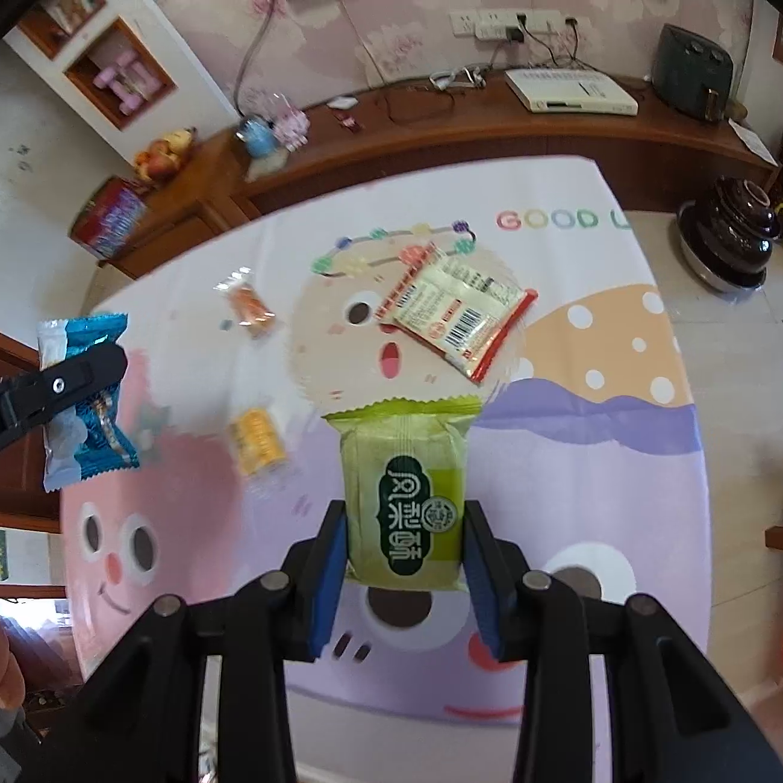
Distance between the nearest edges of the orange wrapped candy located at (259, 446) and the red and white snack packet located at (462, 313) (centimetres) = 9.9 centimeters
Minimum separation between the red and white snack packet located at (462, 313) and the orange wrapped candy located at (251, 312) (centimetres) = 8.7 centimeters
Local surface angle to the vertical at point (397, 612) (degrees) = 90 degrees
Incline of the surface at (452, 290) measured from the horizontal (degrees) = 4 degrees
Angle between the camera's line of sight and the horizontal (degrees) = 66 degrees
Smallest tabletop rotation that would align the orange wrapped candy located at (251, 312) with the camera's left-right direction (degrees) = 51 degrees
